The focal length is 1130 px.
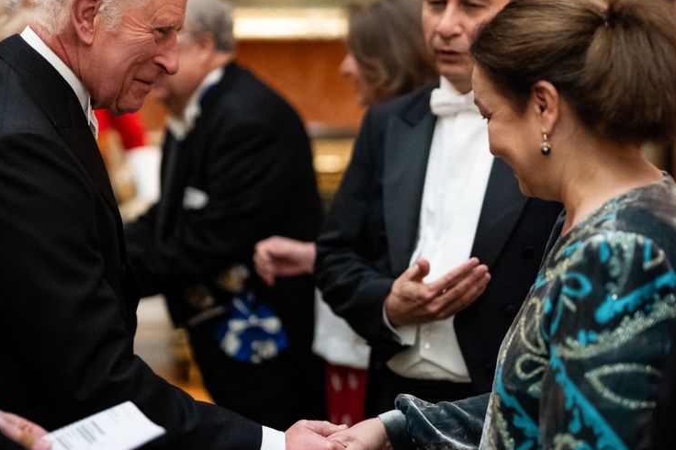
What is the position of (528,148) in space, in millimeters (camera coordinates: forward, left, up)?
(2016, -340, 137)

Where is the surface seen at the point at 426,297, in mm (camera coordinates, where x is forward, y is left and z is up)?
(2845, -222, -181)

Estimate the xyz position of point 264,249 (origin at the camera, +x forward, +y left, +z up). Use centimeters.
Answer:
(394, 25, -8)

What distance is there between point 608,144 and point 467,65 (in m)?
1.24

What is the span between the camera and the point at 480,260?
2.92 metres

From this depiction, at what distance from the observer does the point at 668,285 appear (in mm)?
1730

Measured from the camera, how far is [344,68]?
174 inches

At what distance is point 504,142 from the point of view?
6.76ft

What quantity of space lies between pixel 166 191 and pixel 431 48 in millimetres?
1441

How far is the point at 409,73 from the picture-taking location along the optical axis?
13.5ft

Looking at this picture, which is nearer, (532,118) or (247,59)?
(532,118)

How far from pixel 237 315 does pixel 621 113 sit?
2.41 meters

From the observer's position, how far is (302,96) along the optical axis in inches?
333

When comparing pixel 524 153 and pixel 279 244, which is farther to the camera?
pixel 279 244

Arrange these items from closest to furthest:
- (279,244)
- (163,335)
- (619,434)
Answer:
(619,434) < (279,244) < (163,335)

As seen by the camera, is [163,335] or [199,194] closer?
[199,194]

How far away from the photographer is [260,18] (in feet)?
26.8

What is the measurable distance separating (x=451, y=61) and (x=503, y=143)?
116cm

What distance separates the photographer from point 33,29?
2.44 m

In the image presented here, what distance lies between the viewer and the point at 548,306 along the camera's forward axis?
1.82 meters

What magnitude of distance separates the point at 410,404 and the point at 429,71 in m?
2.02

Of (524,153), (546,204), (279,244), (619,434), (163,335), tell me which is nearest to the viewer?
(619,434)

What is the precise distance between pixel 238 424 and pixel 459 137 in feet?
3.67
